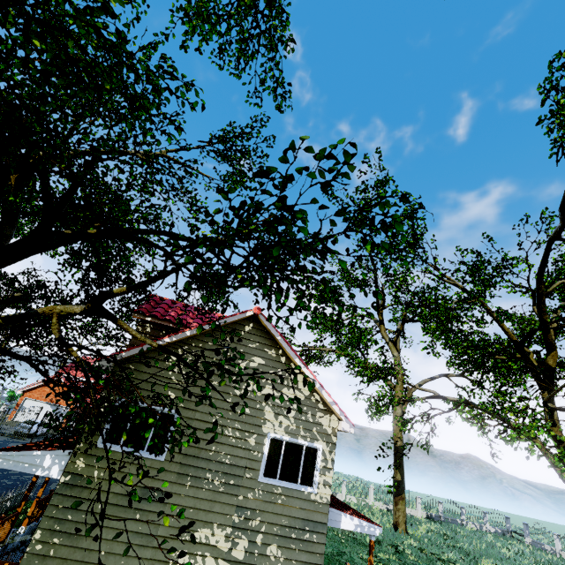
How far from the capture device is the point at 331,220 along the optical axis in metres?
2.82

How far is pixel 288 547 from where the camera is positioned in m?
8.53

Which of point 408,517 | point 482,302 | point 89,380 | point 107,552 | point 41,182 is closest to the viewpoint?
point 89,380

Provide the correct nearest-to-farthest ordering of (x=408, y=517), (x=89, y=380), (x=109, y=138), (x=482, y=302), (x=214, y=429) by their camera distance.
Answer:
(x=214, y=429) < (x=89, y=380) < (x=109, y=138) < (x=482, y=302) < (x=408, y=517)

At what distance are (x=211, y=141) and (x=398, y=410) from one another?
2824cm

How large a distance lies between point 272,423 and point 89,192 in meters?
9.86

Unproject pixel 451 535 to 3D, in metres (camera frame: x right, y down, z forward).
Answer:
(16.65, 24.91, 27.83)

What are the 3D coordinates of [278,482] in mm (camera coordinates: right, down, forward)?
(-129, 6470, 9141)

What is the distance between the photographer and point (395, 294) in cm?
2880

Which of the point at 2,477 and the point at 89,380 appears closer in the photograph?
the point at 89,380

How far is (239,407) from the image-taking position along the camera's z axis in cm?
973

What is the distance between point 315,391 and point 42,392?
39.6 metres

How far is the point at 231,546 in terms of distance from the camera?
8.20m

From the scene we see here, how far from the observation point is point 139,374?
9352 millimetres

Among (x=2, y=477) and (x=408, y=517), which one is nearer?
(x=2, y=477)

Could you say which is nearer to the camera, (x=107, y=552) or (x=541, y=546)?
(x=107, y=552)

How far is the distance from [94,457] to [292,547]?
650cm

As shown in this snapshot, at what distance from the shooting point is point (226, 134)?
16.2 meters

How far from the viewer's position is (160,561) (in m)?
7.70

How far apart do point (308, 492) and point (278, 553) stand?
1751 mm

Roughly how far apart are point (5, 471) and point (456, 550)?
3272 cm

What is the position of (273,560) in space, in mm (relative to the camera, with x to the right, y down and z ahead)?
(-273, 8177, 8320)

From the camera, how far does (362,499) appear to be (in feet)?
104
